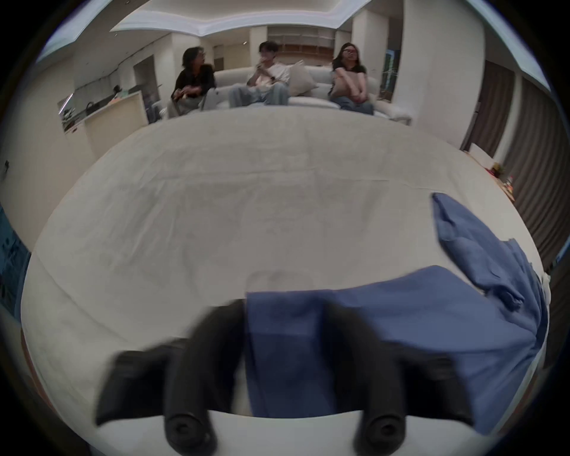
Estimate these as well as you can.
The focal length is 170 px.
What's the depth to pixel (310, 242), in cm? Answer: Roughly 14.8 cm.
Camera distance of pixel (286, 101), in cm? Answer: The camera is 115.2 cm from pixel (286, 101).
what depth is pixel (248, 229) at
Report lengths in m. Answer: Maybe 0.157 m.
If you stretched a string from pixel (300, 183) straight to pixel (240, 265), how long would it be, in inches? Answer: That's roughly 4.8 in.
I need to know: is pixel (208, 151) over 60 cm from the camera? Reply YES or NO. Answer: NO
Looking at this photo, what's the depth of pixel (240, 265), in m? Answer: Pixel (240, 265) sits about 0.134 m away.
